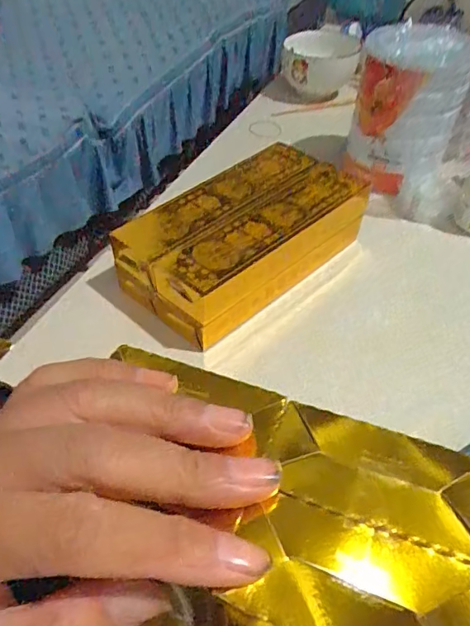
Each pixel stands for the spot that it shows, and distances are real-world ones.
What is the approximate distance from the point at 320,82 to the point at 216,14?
2.616 ft

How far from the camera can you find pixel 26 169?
1.030 metres

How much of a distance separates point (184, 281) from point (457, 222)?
385 mm

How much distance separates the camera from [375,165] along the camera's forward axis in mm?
678

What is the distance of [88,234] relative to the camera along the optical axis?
3.852ft

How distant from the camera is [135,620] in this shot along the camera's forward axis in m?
0.128

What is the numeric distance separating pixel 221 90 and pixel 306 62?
40.80 inches

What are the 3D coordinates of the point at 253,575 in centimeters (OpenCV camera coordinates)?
(0.5, 6.7, 11.8)

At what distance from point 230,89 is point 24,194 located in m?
1.098

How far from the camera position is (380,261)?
57.8 cm

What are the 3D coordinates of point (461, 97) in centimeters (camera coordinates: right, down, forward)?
(26.8, -25.3, 62.9)

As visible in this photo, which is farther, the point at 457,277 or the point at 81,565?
the point at 457,277

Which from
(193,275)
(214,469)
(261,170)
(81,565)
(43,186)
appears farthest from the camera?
(43,186)

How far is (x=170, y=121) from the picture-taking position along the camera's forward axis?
5.231 ft

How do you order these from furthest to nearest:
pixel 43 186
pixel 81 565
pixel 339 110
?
pixel 43 186, pixel 339 110, pixel 81 565

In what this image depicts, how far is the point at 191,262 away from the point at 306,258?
15.2 cm

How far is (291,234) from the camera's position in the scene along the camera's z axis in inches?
20.08

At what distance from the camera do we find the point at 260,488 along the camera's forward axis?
0.134 metres

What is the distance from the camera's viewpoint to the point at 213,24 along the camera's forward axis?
154.2 cm

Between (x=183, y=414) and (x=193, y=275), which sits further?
(x=193, y=275)

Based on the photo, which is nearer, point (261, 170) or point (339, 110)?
point (261, 170)

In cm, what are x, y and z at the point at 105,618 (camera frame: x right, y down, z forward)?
(-3.6, 8.5, 12.5)
